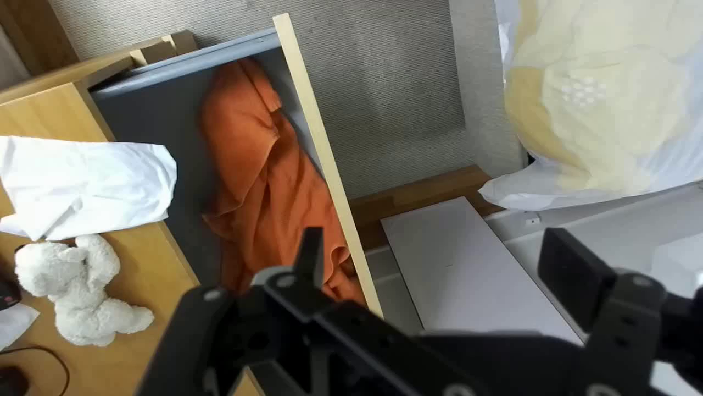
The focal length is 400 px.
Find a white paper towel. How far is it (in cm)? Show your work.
Location: (84, 187)
Endpoints: (88, 142), (88, 234)
Span in pixels = 234 − 142 = 92 px
Real span ≈ 12.4 cm
Depth = focal length × real span ÷ span in pixels = 400 × 12.4 ÷ 92 = 53.9 cm
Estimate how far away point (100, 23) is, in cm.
115.5
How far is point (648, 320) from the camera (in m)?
0.092
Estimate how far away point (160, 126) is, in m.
0.691
